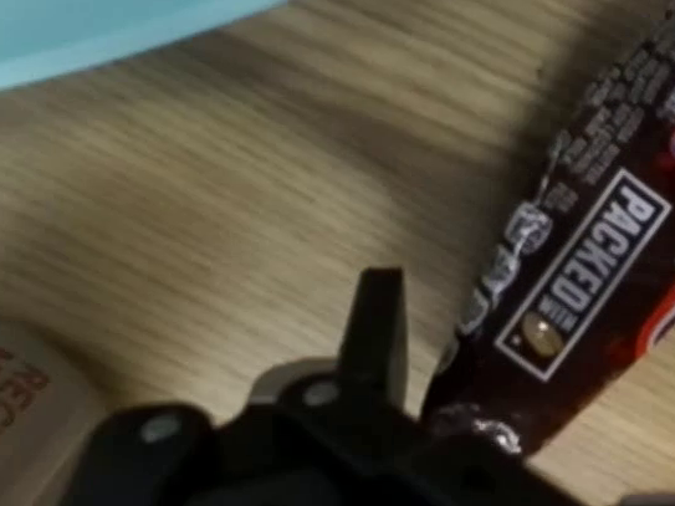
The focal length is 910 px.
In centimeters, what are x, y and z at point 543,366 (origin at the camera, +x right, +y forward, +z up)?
(3.4, 14.8, -1.9)

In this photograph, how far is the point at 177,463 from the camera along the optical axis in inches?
4.11

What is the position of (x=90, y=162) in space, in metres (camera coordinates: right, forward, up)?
(-0.045, 0.176, 0.017)

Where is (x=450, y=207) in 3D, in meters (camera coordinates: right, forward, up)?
(0.021, 0.170, 0.009)

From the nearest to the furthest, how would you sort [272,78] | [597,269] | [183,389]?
[597,269], [272,78], [183,389]

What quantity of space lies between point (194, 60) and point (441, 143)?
47 mm

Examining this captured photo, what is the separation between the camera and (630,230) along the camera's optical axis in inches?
5.64

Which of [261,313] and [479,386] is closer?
[479,386]

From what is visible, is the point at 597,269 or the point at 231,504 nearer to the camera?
the point at 231,504

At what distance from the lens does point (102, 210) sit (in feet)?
0.588

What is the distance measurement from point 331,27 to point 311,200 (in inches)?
1.28

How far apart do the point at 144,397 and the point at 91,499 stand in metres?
0.094

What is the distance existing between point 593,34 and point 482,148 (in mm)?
29

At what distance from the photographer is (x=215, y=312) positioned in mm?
184

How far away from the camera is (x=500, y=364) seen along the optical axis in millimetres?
149

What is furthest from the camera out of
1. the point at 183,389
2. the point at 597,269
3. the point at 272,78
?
the point at 183,389

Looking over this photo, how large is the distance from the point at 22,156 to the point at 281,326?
57mm

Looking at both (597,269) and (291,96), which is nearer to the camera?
(597,269)

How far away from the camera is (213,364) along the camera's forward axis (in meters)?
0.188

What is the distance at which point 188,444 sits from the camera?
10.8 centimetres

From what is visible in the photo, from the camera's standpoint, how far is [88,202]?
0.587 feet

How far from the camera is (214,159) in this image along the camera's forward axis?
17.3cm
